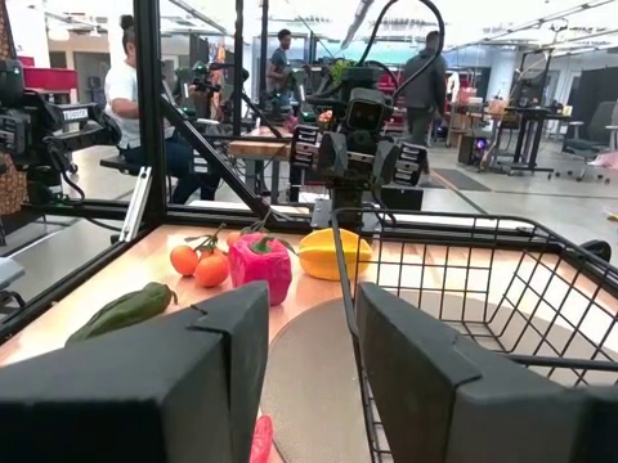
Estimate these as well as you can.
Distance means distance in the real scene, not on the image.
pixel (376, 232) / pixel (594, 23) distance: 565.6 cm
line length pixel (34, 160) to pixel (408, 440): 85.7 cm
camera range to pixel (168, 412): 3.9 cm
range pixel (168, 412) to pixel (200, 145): 72.8 cm
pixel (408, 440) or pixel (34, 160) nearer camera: pixel (408, 440)
